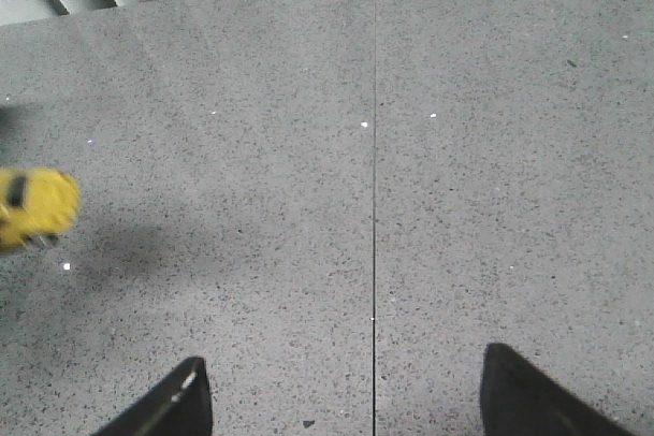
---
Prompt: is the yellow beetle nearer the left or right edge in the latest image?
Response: left

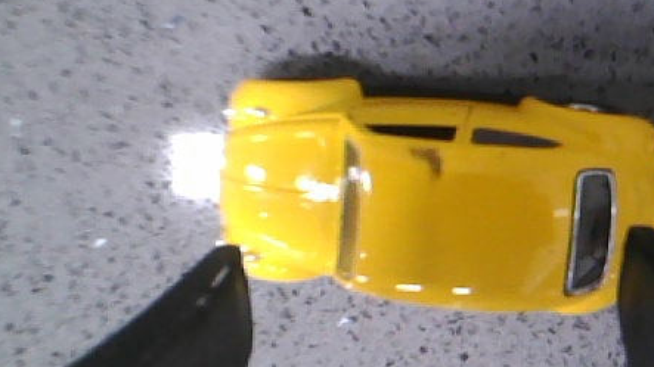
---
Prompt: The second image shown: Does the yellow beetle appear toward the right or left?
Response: right

